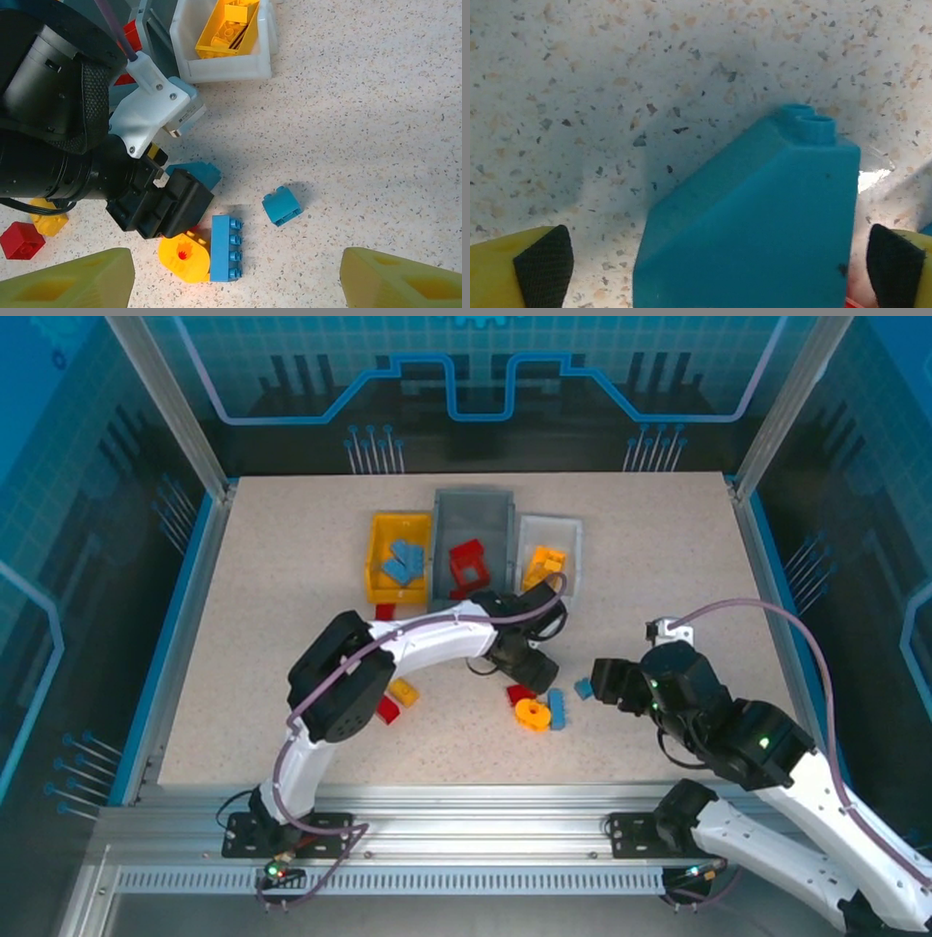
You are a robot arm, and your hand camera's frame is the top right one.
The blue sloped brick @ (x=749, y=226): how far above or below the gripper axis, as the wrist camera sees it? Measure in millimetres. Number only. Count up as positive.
15

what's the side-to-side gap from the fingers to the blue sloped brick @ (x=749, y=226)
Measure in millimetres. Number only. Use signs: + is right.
6

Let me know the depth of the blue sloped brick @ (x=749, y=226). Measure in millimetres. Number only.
79

